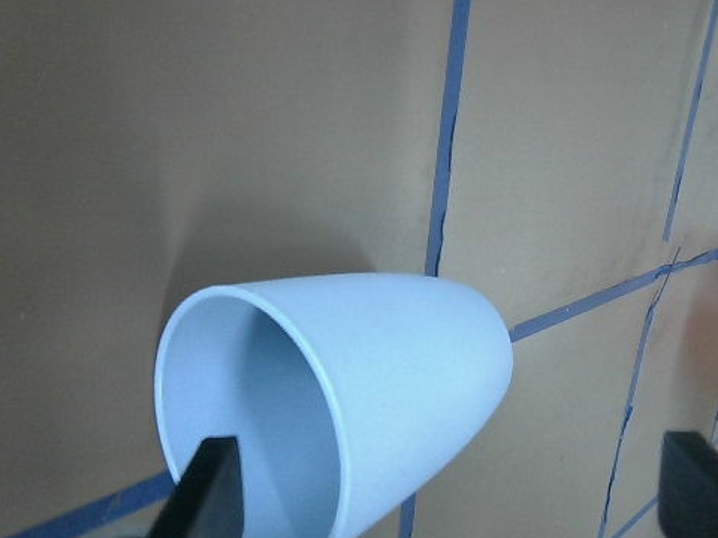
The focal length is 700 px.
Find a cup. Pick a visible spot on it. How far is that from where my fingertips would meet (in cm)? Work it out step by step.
Where the fingertips would meet: at (450, 446), depth: about 15.9 cm
Cup: at (352, 383), depth: about 16.6 cm
Ahead = object depth - fingertip depth = 16.6 - 15.9 = 0.7 cm
Right of the fingertips: about -2.3 cm
Down from the fingertips: about -1.3 cm
Distance = sqrt(ahead^2 + right^2 + down^2) = sqrt(0.7^2 + (-2.3)^2 + (-1.3)^2) = 2.7 cm
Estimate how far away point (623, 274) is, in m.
0.436
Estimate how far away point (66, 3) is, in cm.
16.0
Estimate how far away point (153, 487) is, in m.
0.220
